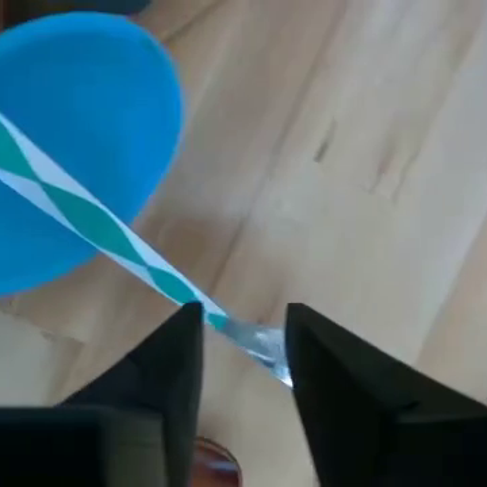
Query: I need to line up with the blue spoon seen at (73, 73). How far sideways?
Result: 41 mm to the left
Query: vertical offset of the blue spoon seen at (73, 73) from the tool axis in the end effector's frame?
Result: 57 mm up
